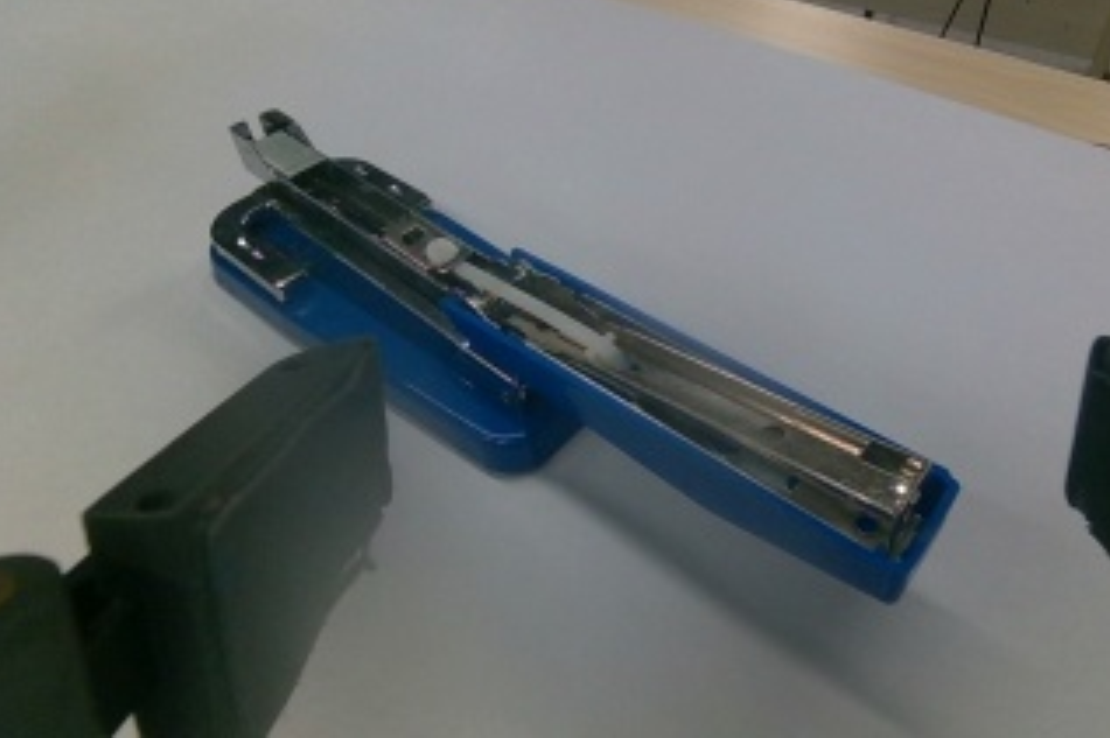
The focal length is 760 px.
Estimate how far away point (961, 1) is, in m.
1.280
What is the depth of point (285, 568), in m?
0.069
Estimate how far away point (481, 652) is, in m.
0.147
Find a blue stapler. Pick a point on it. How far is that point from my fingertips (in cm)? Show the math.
Where the fingertips would meet: at (717, 361), depth ≈ 11.2 cm
Blue stapler: at (526, 362), depth ≈ 16.0 cm
Forward = object depth - fingertip depth = 16.0 - 11.2 = 4.8 cm
Right of the fingertips ≈ -3.6 cm
Down from the fingertips ≈ 0.3 cm
Straight-line distance = sqrt(forward^2 + right^2 + down^2) = sqrt(4.8^2 + (-3.6)^2 + 0.3^2) = 6.0 cm
